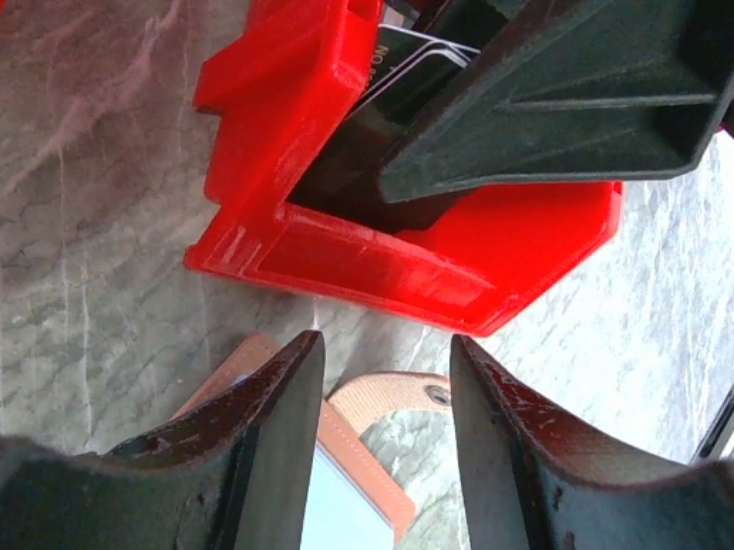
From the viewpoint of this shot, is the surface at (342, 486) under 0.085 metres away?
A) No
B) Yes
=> A
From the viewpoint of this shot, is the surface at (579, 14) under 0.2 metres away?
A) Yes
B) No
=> A
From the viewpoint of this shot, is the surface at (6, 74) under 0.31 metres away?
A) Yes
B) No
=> A
